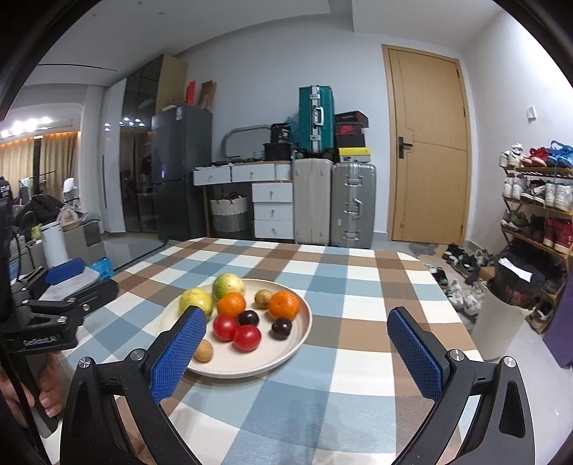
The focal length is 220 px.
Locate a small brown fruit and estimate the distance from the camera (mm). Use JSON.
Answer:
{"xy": [203, 351], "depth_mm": 196}

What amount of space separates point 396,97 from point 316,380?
2.395 meters

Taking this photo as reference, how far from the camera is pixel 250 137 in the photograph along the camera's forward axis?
6.812ft

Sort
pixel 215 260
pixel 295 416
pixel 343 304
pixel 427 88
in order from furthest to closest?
pixel 427 88, pixel 215 260, pixel 343 304, pixel 295 416

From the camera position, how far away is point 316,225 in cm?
175.9

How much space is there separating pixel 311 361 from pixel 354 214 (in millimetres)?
1525

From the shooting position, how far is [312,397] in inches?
6.73

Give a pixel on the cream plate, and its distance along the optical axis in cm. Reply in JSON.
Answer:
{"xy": [287, 343], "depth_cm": 24.1}

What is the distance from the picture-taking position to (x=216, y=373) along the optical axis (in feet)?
0.540

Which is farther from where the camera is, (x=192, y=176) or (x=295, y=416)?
(x=192, y=176)

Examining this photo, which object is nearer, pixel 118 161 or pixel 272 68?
pixel 272 68

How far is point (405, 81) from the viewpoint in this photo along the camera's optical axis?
155.5cm

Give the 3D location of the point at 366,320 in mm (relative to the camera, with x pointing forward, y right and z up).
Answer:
(287, 98, -102)

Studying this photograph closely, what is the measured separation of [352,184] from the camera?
1.566m

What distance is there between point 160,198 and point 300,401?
7.954ft

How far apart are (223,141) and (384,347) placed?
2501mm

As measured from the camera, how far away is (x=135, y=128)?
1.873 m

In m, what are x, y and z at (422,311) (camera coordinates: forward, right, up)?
(0.294, 0.197, -0.100)

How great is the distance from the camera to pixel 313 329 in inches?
10.72
